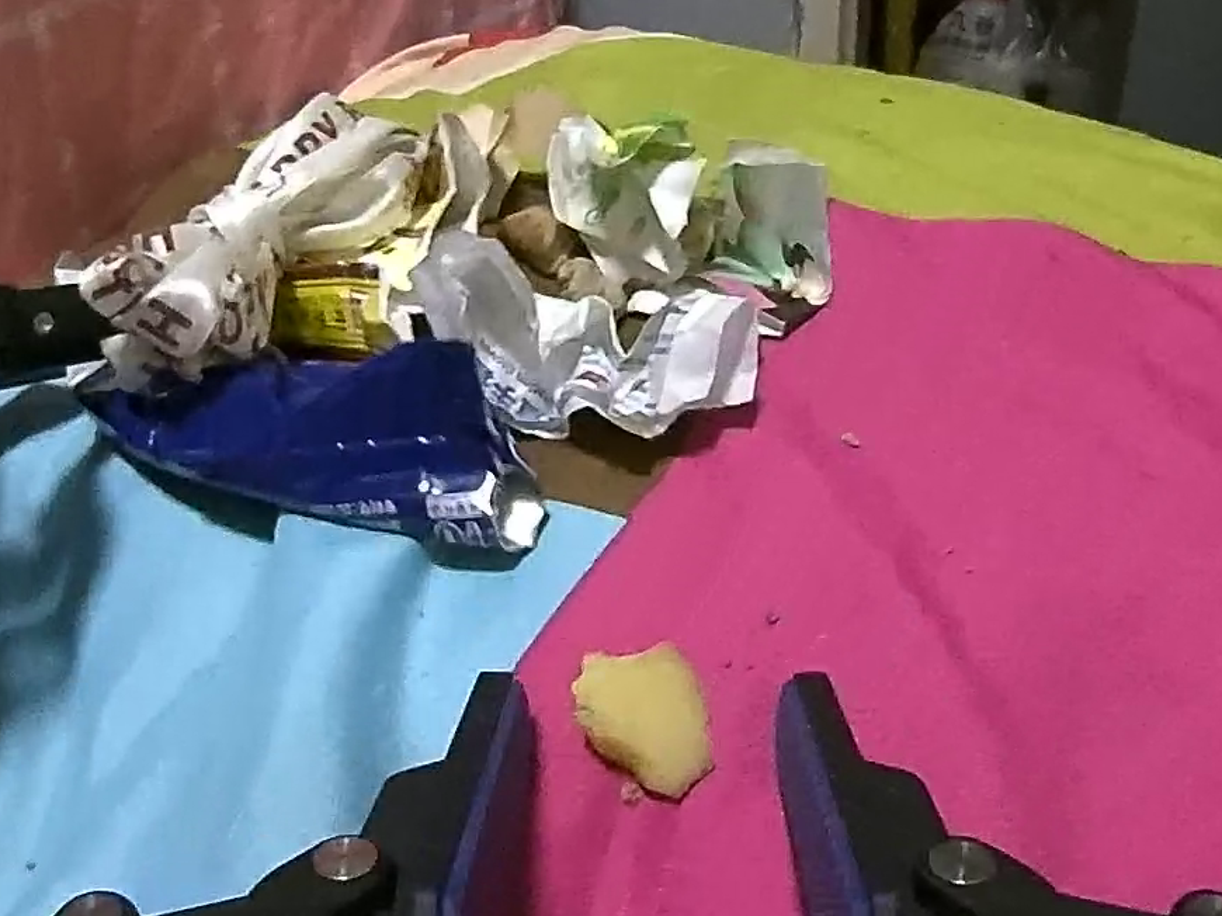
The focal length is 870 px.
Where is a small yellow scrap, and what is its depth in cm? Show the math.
Position in the image: (638, 705)
Opposite edges: (587, 733), (706, 717)
Span in the image = √((706 − 587)² + (733 − 717)²) = 120 px
True span ≈ 1.8 cm
Depth = focal length × true span ÷ span in the image = 870 × 1.8 ÷ 120 = 13.1 cm
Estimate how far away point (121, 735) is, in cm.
12.6
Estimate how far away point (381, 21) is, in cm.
46.2
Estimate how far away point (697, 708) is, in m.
0.124
